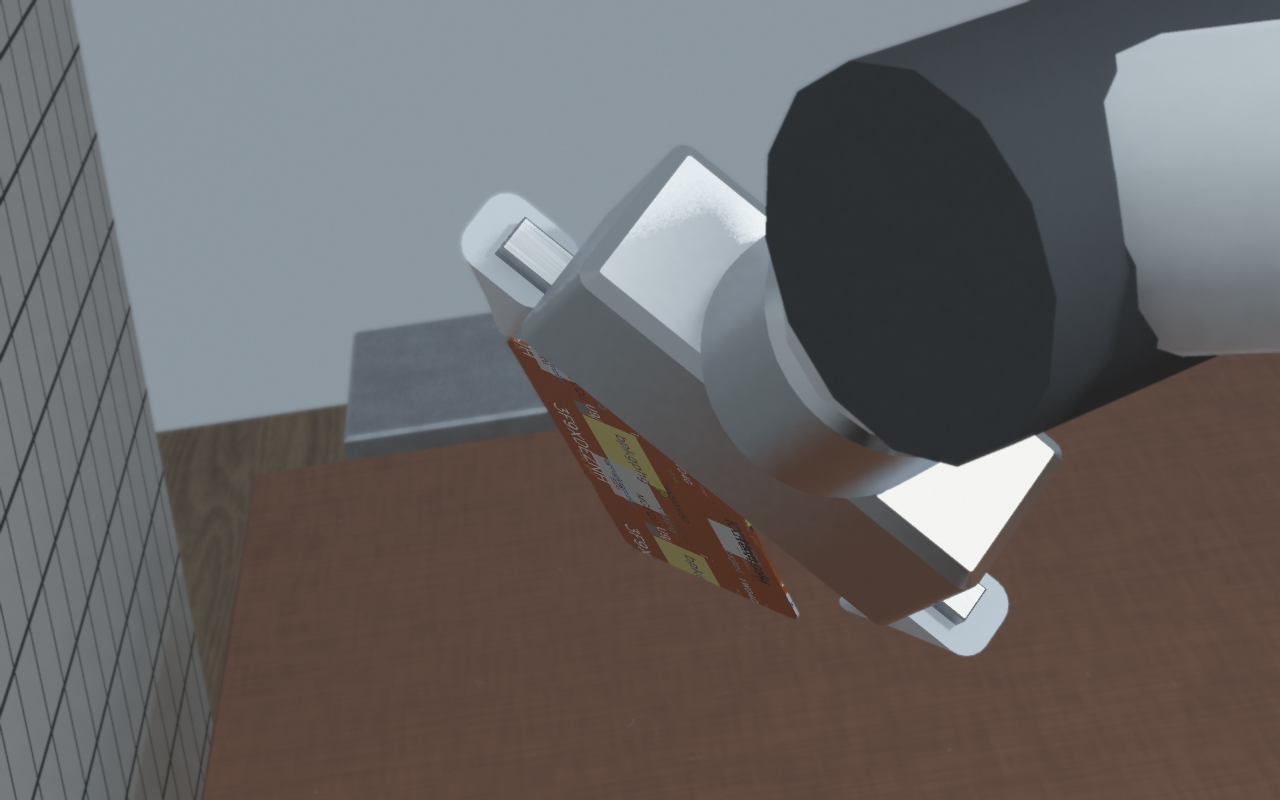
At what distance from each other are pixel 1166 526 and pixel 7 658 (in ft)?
1.69

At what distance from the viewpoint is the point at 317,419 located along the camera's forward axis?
15.554 ft

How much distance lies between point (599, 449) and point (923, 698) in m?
0.55

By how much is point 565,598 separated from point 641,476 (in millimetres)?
686

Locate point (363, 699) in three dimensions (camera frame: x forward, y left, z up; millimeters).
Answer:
(1377, 115, -124)

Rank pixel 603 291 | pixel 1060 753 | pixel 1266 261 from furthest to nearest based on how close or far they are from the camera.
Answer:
pixel 1060 753, pixel 603 291, pixel 1266 261

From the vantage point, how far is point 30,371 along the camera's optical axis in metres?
1.33

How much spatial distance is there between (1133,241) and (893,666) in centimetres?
83.7

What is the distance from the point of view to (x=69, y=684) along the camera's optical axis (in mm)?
1317

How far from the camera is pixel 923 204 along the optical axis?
0.52 metres

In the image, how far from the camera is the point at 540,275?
2.294 ft

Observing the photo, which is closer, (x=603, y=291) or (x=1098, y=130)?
(x=1098, y=130)

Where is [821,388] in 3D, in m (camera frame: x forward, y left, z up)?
(0.600, -0.033, 0.002)

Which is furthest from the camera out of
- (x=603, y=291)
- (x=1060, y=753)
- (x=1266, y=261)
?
(x=1060, y=753)

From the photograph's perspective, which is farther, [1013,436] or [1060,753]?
[1060,753]

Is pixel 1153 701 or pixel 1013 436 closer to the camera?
pixel 1013 436

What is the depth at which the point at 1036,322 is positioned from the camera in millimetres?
506

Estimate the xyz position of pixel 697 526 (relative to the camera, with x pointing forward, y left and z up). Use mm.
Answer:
(775, -13, -29)

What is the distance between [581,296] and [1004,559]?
0.80m

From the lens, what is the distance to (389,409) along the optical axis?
3088 mm

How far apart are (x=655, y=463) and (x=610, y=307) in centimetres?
11.5

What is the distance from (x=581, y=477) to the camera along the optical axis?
1.60m

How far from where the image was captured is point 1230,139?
1.627 ft
